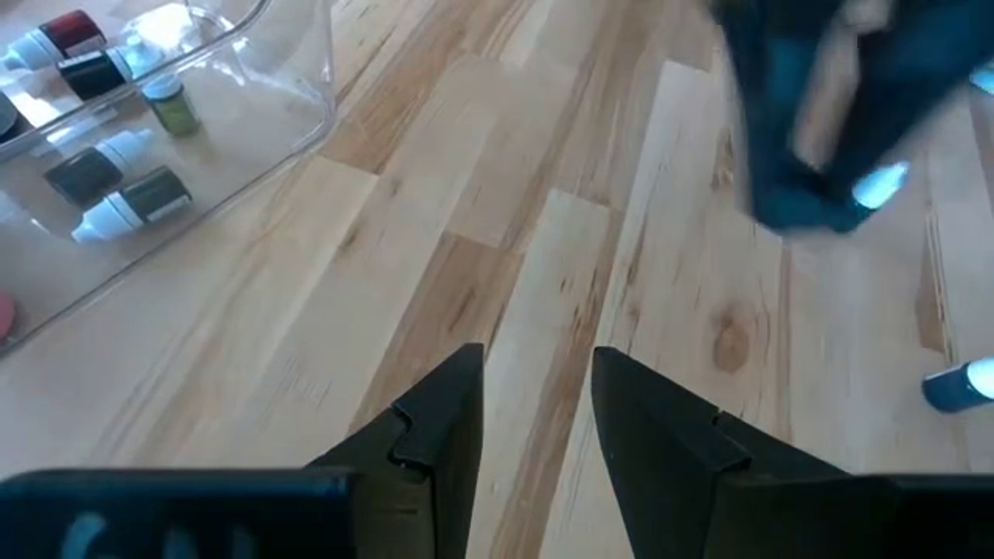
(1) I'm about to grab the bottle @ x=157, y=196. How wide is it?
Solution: Roughly 0.020m.
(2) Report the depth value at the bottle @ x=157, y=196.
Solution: Roughly 0.241m.
